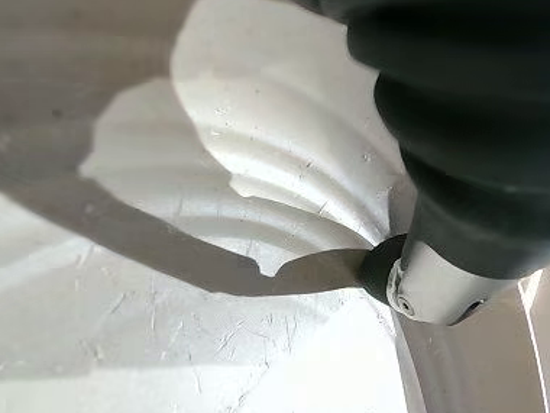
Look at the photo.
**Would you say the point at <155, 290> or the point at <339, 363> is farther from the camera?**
the point at <339, 363>

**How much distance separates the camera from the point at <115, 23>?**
approx. 7.9 centimetres

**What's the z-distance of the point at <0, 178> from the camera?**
approx. 7.9 centimetres

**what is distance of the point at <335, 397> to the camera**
approx. 11.6 centimetres

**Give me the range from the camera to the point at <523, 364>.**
approx. 13.4 centimetres

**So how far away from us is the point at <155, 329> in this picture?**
approx. 8.9 centimetres

